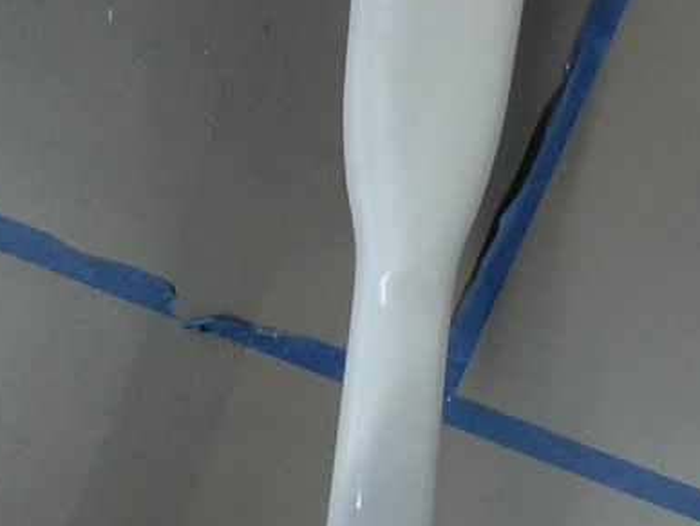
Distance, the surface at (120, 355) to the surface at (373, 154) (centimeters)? 10.9 centimeters
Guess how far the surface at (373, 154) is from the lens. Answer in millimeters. 193 millimeters
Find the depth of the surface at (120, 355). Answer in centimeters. 25.3 centimeters
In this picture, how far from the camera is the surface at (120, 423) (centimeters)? 25.6 centimeters
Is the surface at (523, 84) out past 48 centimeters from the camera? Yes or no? no
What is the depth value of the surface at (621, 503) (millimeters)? 263 millimeters
